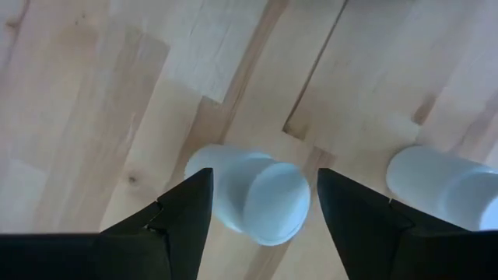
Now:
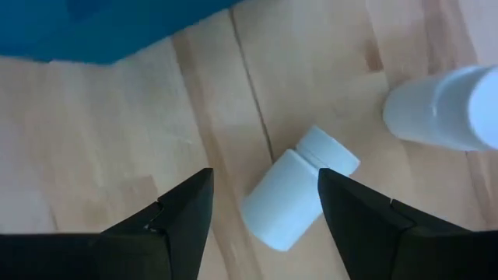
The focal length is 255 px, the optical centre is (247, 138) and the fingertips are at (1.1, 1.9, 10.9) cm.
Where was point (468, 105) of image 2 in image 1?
[487, 206]
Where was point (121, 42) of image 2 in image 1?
out of view
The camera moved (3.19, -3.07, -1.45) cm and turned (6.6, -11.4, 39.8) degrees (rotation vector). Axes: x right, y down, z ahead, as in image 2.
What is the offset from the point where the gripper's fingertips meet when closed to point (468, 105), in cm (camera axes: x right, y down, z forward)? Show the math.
Match in image 1: (487, 206)
Lens distortion: small
Corrected for the turn = (487, 206) rotated by (-6.6, 11.4, -39.8) degrees = (598, 21)
Shift in x = 598 − 468 = 130 px
Pixels from centre = 598 − 247 = 351 px
Depth = (focal length × move right − pixels from centre × move ahead) ÷ shift = (255 × 3.19 − 351 × (-1.45)) ÷ 130 = (813.45 − (-508.95)) ÷ 130 = 1322.4 ÷ 130 = 10.2 cm
Right of the camera ≈ 9.0 cm
Down from the camera ≈ -1.3 cm
From the fingertips = (right, down, depth) − fingertips = (9.0, -1.3, 10.2) − (1.1, 1.9, 10.9) = (7.9, -3.2, -0.7) cm
Between the fingers? no
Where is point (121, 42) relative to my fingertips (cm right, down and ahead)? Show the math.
Match in image 1: out of view, so can't triangulate
Depth by eye ≈ 15.3 cm
Right of the camera = (x − centre x) × depth ÷ focal length = (121 − 247) × 15.3 ÷ 255 = -7.6 cm
Down from the camera = (y − centre y) × depth ÷ focal length = (42 − 138) × 15.3 ÷ 255 = -5.8 cm
From the fingertips = (right, down, depth) − fingertips = (-7.6, -5.8, 15.3) − (1.1, 1.9, 10.9) = (-8.7, -7.7, 4.4) cm
Between the fingers? no
